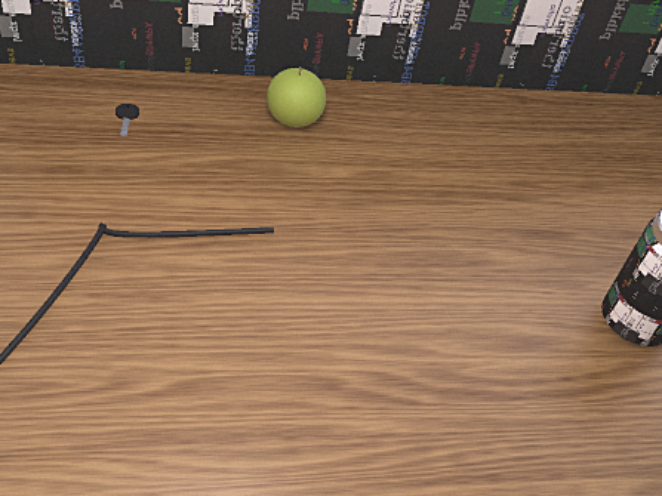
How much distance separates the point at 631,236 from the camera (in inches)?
37.19

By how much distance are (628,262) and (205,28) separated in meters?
0.627

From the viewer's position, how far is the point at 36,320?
74.3 cm

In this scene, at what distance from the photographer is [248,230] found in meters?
0.857

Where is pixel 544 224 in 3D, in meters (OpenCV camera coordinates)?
(0.249, -0.028, 0.938)

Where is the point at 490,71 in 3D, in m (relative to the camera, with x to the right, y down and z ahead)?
(0.237, -0.261, 1.192)

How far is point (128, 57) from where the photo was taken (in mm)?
1104

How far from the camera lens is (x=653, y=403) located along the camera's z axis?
2.554 feet

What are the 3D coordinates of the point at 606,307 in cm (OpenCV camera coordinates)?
(28.8, 6.2, 83.6)

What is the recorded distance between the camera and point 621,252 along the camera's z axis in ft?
3.027

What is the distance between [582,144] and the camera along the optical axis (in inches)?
41.65

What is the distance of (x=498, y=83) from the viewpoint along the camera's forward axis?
3.969ft

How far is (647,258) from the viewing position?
0.762 metres

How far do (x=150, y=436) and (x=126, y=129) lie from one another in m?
0.406
